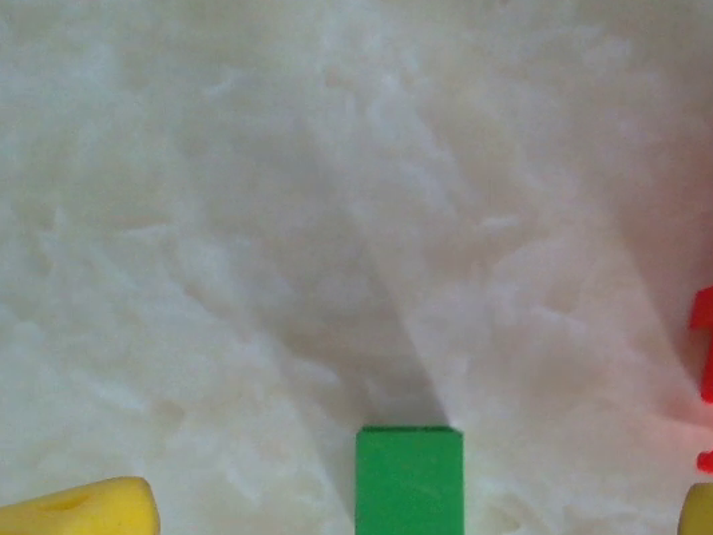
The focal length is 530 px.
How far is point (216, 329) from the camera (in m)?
0.187
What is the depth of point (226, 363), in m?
0.186
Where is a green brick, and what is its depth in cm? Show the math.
Position in the image: (410, 511)
Edges: (356, 504), (463, 504)
Span in pixels = 463 - 356 = 107 px
Physical span: about 3.1 cm
Depth = focal length * physical span / span in pixels = 530 * 3.1 / 107 = 15.4 cm
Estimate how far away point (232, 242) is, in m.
0.192
